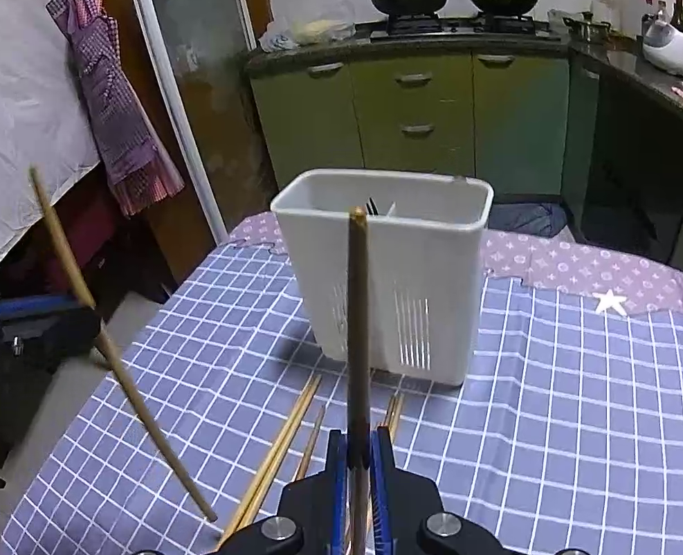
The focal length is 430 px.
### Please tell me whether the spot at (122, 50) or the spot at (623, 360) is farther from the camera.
The spot at (122, 50), it's more distant.

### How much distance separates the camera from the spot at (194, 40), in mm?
Maybe 1224mm.

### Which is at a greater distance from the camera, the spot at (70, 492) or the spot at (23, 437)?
I'd go with the spot at (23, 437).

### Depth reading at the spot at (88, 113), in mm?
The depth is 1116mm.

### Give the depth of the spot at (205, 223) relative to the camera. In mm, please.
The spot at (205, 223) sits about 1422mm away.

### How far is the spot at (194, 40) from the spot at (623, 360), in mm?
The distance is about 1469mm.

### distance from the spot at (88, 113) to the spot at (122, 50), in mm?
~232mm

